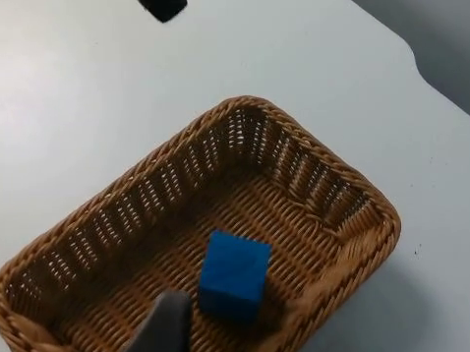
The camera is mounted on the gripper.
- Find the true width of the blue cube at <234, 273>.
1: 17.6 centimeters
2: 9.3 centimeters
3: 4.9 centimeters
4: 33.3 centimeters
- 3
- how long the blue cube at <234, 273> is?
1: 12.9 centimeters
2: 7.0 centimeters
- 2
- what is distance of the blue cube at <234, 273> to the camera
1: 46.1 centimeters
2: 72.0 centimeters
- 1
